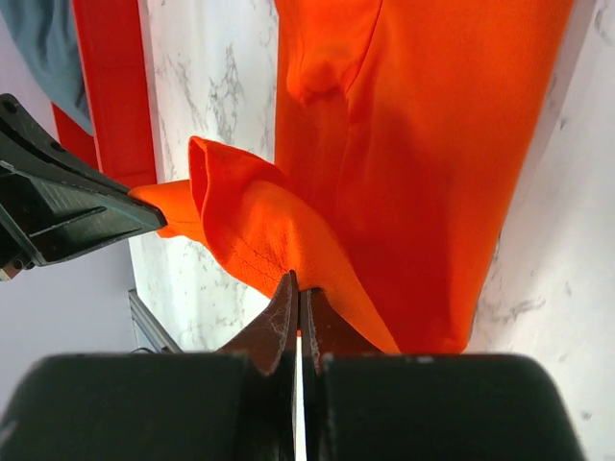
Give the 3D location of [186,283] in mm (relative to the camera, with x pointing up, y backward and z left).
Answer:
(-79, -565, 179)

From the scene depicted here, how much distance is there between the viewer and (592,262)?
0.167 metres

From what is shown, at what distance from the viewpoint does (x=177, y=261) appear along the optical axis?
57.7 centimetres

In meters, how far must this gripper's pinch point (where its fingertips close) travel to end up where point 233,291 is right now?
0.319

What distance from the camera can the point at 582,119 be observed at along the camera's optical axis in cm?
15.8

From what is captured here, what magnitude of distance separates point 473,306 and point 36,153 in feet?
0.906

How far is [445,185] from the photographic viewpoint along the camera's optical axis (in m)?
0.202

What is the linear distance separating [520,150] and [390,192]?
0.075m

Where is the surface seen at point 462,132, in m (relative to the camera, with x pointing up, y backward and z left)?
(0.050, -0.188, -0.079)

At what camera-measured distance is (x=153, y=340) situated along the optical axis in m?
0.790

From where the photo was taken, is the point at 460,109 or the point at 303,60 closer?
the point at 460,109

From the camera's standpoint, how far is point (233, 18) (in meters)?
0.328

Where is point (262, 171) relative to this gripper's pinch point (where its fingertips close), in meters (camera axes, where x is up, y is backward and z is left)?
(0.053, -0.051, 0.021)

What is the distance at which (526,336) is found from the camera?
0.197m

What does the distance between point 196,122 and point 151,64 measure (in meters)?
0.134

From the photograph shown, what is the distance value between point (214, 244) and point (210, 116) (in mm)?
257

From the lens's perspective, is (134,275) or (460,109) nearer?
(460,109)

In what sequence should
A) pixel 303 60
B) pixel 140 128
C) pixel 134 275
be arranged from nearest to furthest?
pixel 303 60 → pixel 140 128 → pixel 134 275

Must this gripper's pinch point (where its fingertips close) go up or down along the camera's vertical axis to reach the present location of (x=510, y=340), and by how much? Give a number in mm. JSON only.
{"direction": "down", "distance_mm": 39}

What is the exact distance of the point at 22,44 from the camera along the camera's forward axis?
0.592 meters

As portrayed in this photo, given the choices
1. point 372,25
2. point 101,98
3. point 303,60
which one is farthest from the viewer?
point 101,98

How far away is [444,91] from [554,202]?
0.075 metres

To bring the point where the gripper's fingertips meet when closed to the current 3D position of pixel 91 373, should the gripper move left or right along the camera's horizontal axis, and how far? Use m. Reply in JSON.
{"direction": "left", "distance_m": 0.017}

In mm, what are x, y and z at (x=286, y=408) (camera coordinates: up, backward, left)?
(-25, -53, 3)

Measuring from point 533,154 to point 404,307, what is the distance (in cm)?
11.4

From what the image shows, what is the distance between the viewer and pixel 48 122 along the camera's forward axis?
26.38 inches
